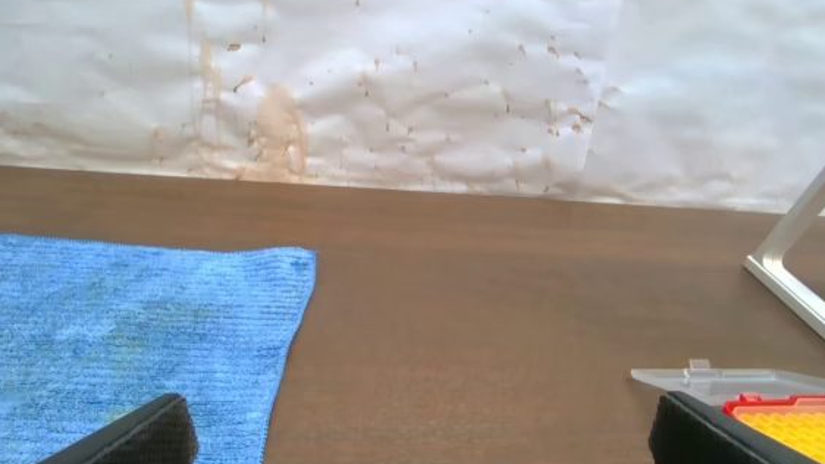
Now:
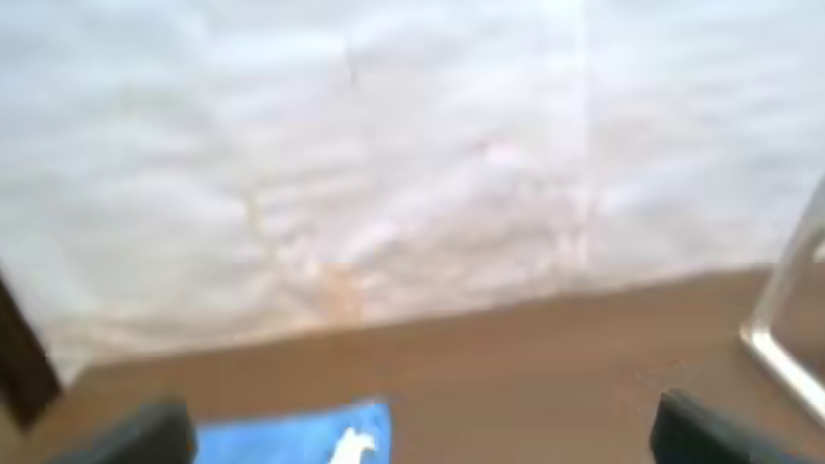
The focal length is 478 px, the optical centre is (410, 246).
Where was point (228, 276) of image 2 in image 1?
[144, 77]
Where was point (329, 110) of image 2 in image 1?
out of view
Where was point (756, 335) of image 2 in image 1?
[768, 262]
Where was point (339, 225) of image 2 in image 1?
[301, 40]
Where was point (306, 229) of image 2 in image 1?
[257, 35]
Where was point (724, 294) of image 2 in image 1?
[728, 228]
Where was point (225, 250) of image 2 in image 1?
[146, 38]
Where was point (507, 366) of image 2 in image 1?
[473, 246]
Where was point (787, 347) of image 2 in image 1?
[799, 283]
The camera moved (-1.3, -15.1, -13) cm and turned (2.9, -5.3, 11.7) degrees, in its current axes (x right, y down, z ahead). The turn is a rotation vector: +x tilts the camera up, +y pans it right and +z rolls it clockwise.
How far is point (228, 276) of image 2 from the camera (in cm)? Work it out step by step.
In image 1: (144, 77)
Lens distortion: small
With the camera's turn undone = (144, 77) rotated by (-2.9, 5.3, -11.7) degrees = (178, 160)
Disparity in y = 160 - 276 = -116 px
Pixels from centre = 160 - 246 = -86 px
Depth = (focal length · move down - pixels from centre · move ahead) / disparity = (478 · (-15.1) - (-86) · (-13)) / (-116) = (-7217.8 - 1118) / (-116) = -8335.8 / (-116) = 71.9 cm
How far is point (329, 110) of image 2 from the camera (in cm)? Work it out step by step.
In image 1: out of view, so can't triangulate
Depth ≈ 62.5 cm
